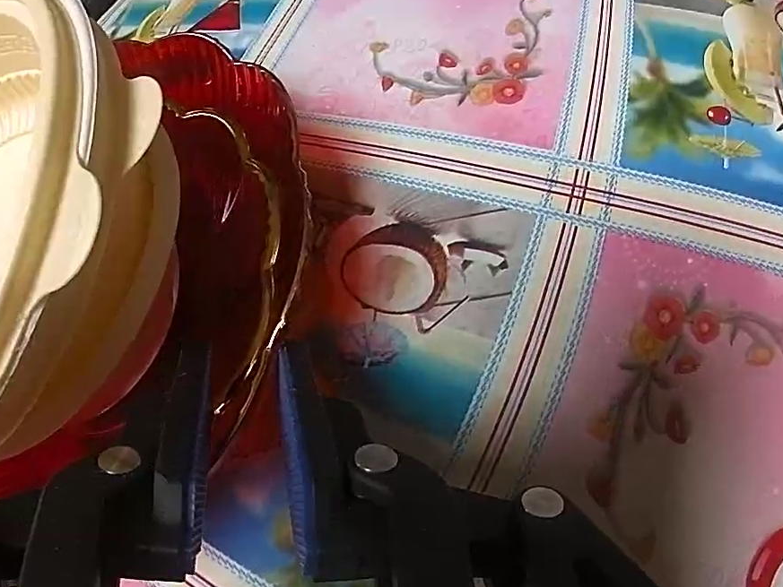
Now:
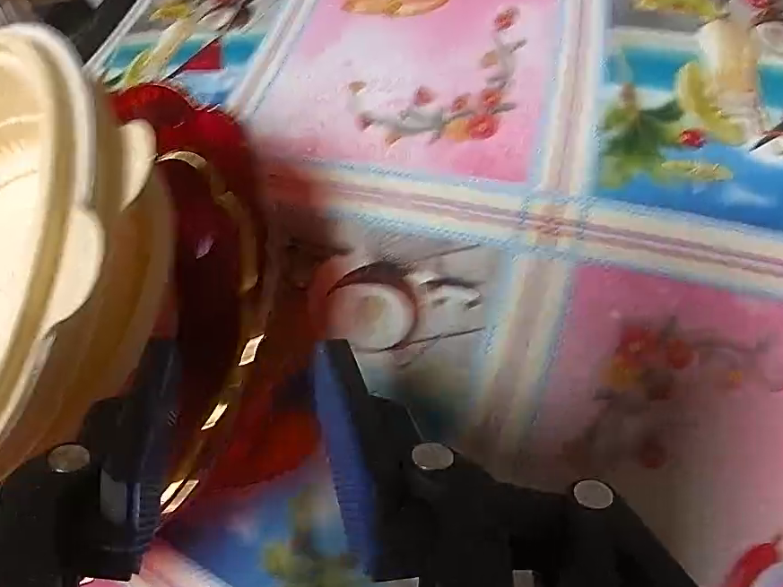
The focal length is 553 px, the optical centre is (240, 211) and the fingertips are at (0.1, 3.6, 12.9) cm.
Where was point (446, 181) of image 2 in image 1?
[471, 143]
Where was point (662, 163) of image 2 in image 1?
[688, 137]
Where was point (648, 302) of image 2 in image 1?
[676, 273]
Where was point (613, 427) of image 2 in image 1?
[641, 399]
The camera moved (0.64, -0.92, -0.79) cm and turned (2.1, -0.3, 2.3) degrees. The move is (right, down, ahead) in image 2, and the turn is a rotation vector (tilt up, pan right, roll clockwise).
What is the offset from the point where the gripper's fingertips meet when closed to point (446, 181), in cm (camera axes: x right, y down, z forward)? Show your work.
Match in image 1: (471, 143)
Lens distortion: too large to triangulate
Depth ≈ 18.0 cm
Right of the camera ≈ 7.0 cm
Down from the camera ≈ -1.0 cm
From the fingertips = (right, down, depth) − fingertips = (7.0, -1.0, 18.0) − (0.1, 3.6, 12.9) = (6.9, -4.6, 5.1) cm
If I closed now, would that point be between the fingertips? no
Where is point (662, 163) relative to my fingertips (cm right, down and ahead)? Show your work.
Match in image 1: (688, 137)
Lens distortion: too large to triangulate
Depth ≈ 14.0 cm
Right of the camera ≈ 13.6 cm
Down from the camera ≈ -1.5 cm
From the fingertips = (right, down, depth) − fingertips = (13.6, -1.5, 14.0) − (0.1, 3.6, 12.9) = (13.5, -5.1, 1.1) cm
If I closed now, would that point be between the fingertips? no
